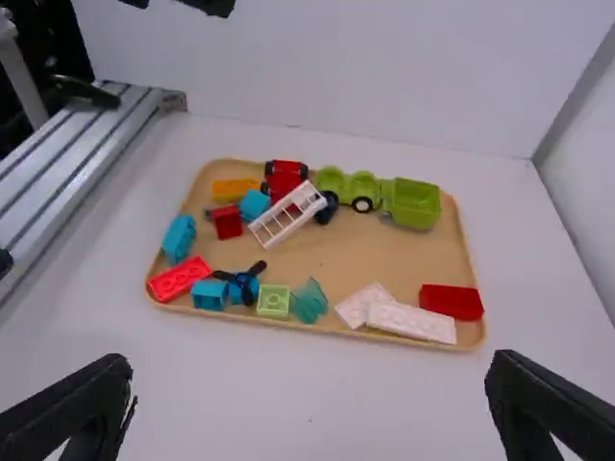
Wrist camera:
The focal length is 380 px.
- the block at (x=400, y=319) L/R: right
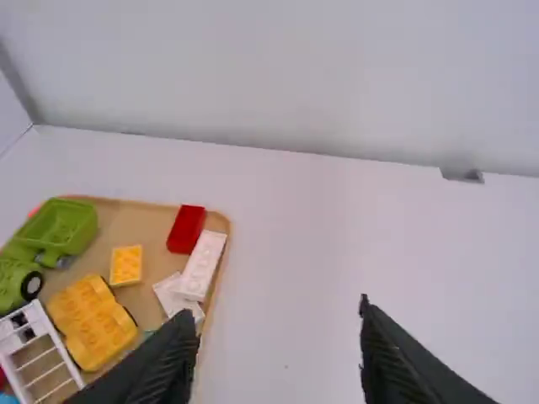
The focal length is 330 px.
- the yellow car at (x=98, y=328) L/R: left
